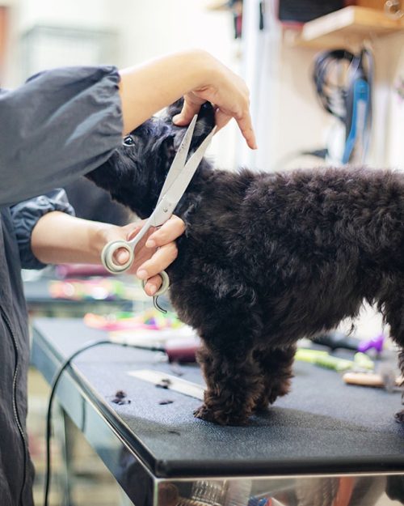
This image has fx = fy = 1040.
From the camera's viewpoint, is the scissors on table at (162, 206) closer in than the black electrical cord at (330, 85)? Yes.
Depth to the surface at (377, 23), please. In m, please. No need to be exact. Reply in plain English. From the lens, the surface at (377, 23) is about 1.60 meters away.
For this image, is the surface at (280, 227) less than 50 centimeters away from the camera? No.
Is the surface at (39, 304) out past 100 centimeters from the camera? Yes.
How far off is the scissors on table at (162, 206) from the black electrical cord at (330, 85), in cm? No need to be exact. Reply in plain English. The black electrical cord at (330, 85) and the scissors on table at (162, 206) are 80 centimeters apart.
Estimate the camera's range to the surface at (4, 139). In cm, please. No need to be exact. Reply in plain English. In camera coordinates, the surface at (4, 139) has a depth of 93 centimeters.
